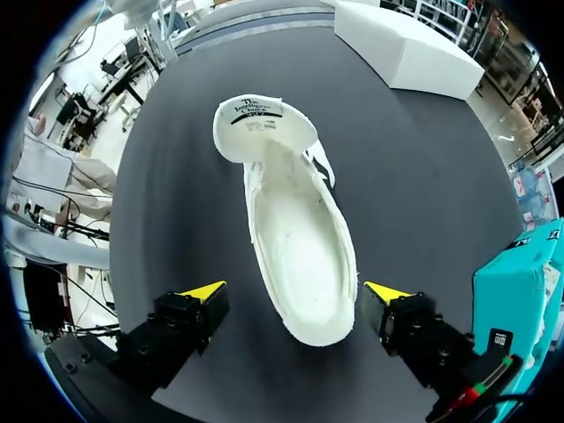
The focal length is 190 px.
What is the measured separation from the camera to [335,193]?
24.0 centimetres

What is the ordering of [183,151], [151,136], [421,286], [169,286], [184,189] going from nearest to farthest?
[421,286] → [169,286] → [184,189] → [183,151] → [151,136]

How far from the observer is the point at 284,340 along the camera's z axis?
196 millimetres

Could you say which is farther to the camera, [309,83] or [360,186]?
[309,83]

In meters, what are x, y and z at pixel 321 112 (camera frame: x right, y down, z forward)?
(0.064, -0.170, 0.284)

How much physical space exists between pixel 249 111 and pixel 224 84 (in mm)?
361

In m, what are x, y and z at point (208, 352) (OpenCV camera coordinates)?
(-0.113, 0.203, 0.201)

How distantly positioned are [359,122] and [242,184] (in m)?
0.21

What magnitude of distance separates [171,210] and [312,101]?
1.007 feet

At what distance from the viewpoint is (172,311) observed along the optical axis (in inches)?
2.41

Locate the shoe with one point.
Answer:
(297,234)

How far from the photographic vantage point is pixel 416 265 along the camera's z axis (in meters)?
0.20

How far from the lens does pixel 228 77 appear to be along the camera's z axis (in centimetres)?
36.0

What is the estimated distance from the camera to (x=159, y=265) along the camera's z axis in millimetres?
246

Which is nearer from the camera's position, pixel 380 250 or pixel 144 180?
pixel 380 250

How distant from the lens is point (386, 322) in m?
0.07

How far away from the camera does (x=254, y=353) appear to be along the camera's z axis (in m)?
0.20

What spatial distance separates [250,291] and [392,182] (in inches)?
9.69
